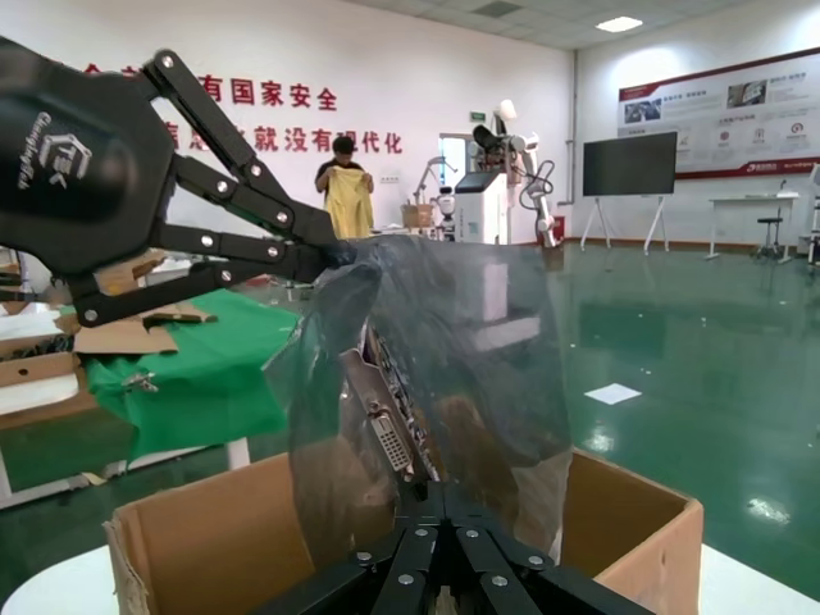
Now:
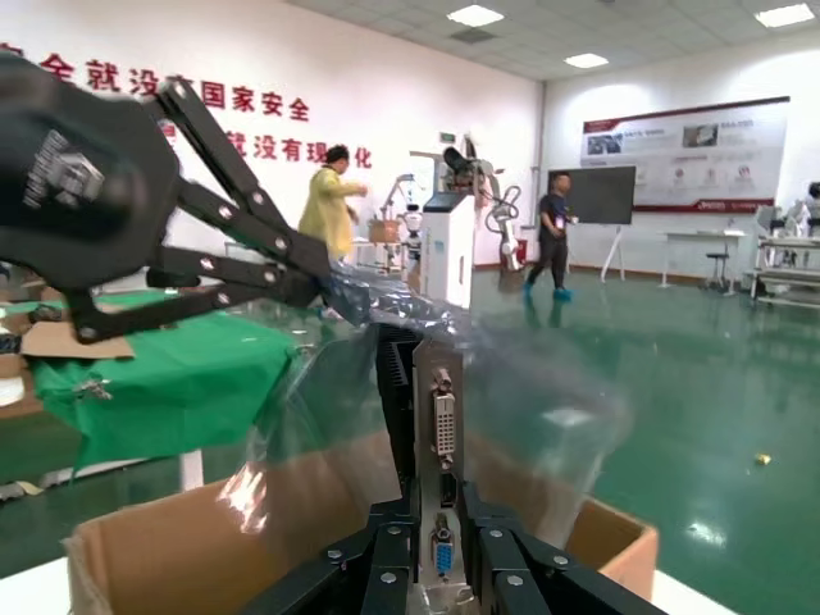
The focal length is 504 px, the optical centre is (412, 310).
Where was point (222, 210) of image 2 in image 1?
[220, 185]
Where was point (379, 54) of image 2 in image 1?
[404, 36]
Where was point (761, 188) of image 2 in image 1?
[817, 145]
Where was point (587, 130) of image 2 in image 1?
[623, 97]
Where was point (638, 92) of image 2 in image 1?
[677, 53]
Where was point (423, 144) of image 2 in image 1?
[453, 125]
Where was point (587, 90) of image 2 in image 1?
[622, 55]
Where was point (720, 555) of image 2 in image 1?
[781, 531]
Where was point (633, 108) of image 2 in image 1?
[672, 70]
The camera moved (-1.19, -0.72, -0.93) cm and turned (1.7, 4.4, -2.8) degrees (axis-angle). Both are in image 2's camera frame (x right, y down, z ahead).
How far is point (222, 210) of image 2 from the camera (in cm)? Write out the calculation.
Same point in image 1: (220, 185)
Lens distortion: small
With the camera's turn undone = (220, 185) rotated by (-1.7, -4.4, 2.8) degrees = (182, 187)
Shift in x = 182 - 222 = -40 px
Pixels from centre = 182 - 412 = -230 px
Depth = (focal length × move right - pixels from centre × move ahead) / shift = (504 × (-1.19) - (-230) × (-0.93)) / (-40) = (-599.76 - 213.9) / (-40) = -813.66 / (-40) = 20.3 cm
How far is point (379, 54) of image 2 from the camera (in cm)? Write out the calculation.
Same point in image 1: (404, 36)
Lens distortion: small
With the camera's turn undone = (404, 36) rotated by (-1.7, -4.4, 2.8) degrees = (379, 53)
Shift in y = 53 - 54 = -1 px, too small to triangulate
Estimated depth ≈ 615.7 cm
